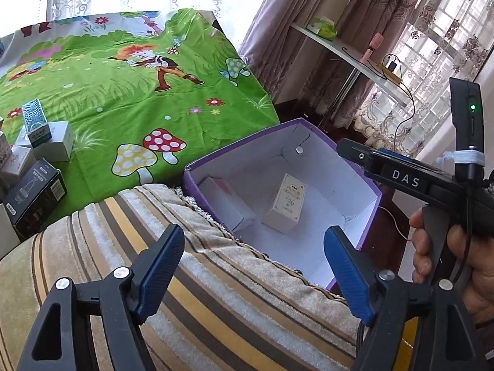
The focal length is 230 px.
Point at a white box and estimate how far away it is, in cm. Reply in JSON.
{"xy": [282, 215], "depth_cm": 37.2}
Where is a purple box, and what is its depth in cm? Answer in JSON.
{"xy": [339, 197], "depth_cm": 48.2}
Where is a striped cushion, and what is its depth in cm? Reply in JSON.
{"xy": [237, 320], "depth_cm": 11.1}
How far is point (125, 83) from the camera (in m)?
0.368
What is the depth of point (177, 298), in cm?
11.2
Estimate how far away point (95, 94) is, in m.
0.319
